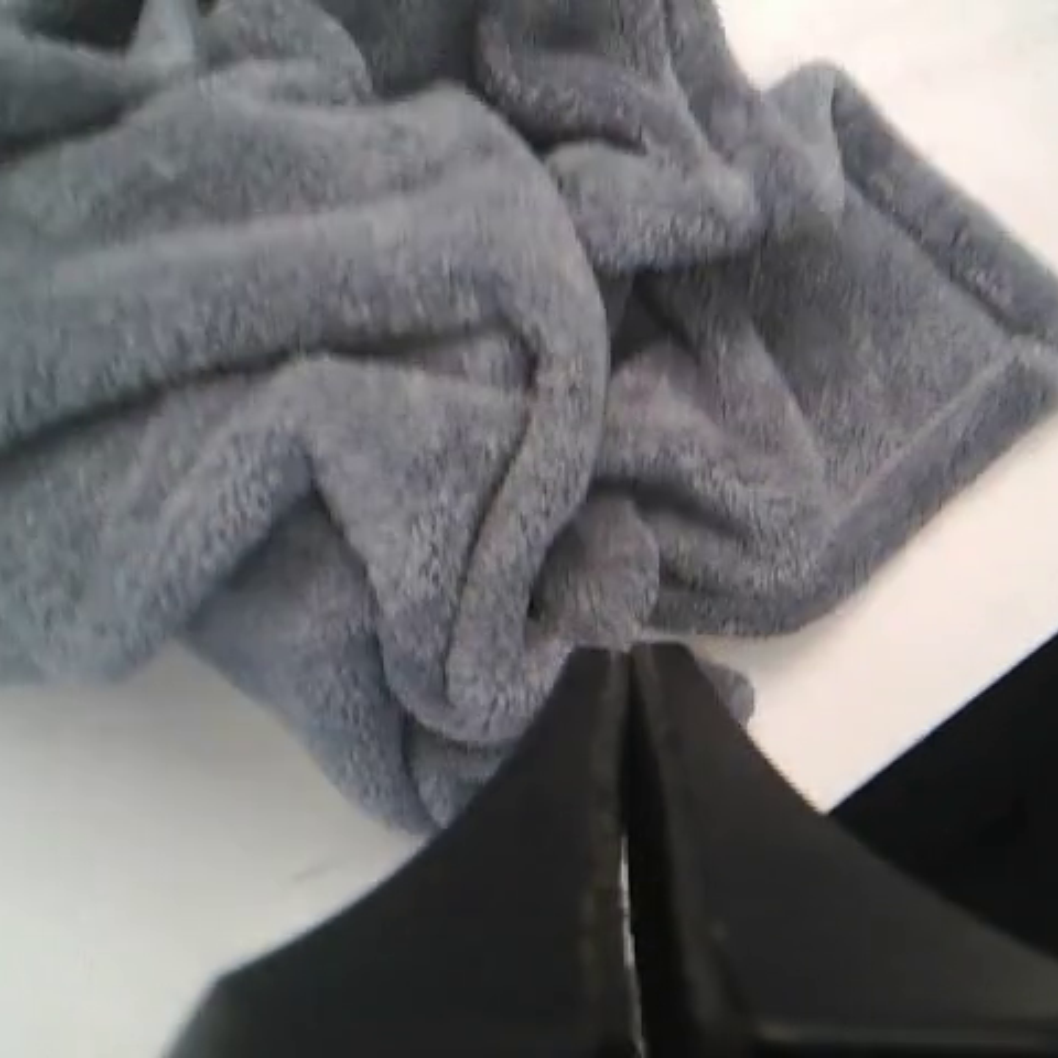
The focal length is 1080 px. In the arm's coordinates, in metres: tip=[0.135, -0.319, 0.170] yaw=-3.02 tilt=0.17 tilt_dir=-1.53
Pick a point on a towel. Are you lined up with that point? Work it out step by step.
Towel: pixel (428, 375)
Where the gripper would land: (618, 487)
Error right in the image ≈ -0.038 m
Error up in the image ≈ 0.034 m
Image right, in the arm's axes = (cos(yaw), sin(yaw)) = (cos(-3.02), sin(-3.02)) = (-0.993, -0.121)
Image up, in the arm's axes = (-sin(yaw), cos(yaw)) = (0.121, -0.993)
Move = error right × image right + error up × image up = -0.038 × (-0.993, -0.121) + 0.034 × (0.121, -0.993) = (0.042, -0.029) m
Goal = tip + move = (0.135, -0.319) + (0.042, -0.029) = (0.177, -0.348) m
Length of the move = √(0.042² + (-0.029)²) = 0.051 m
Lined up (within 0.02 m)? 0.051 ≥ 0.02, so no
